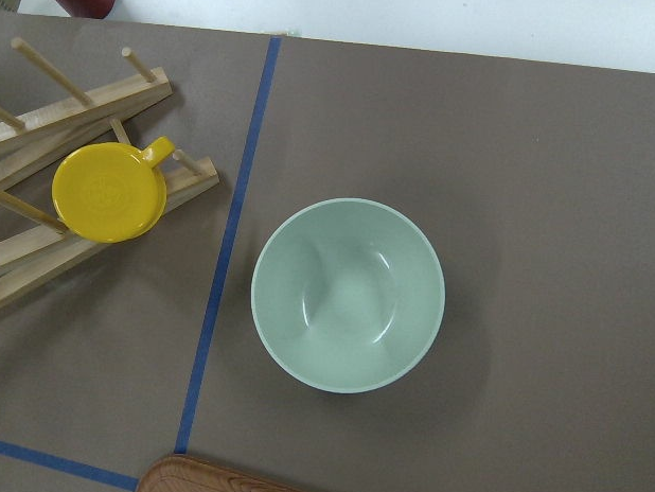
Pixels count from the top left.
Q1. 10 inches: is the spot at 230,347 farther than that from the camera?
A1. Yes.

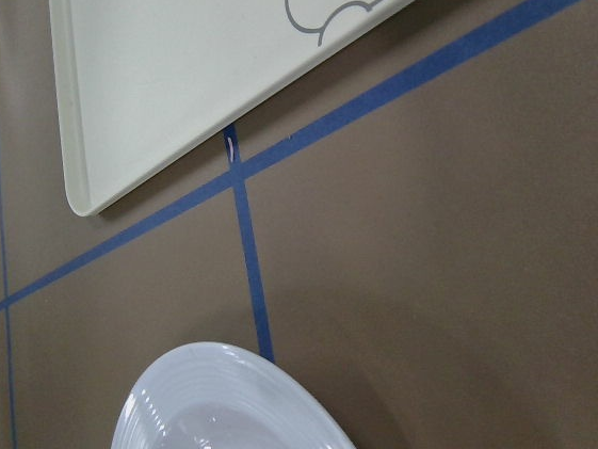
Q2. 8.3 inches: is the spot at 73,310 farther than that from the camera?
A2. Yes.

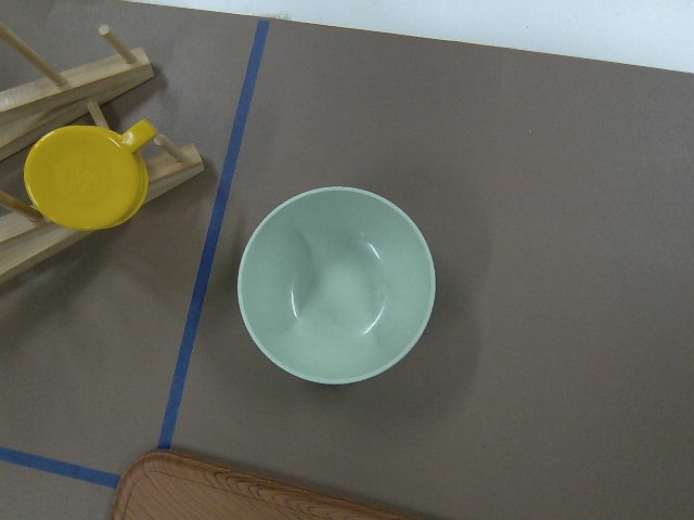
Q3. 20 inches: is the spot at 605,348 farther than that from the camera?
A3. No.

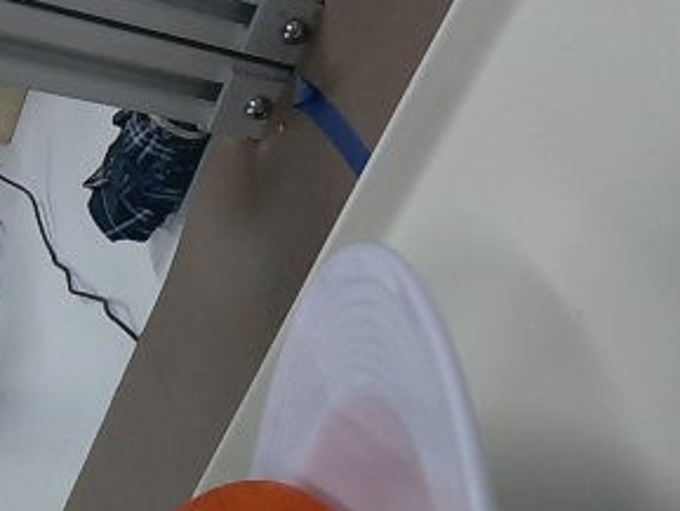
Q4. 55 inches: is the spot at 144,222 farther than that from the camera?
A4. No.

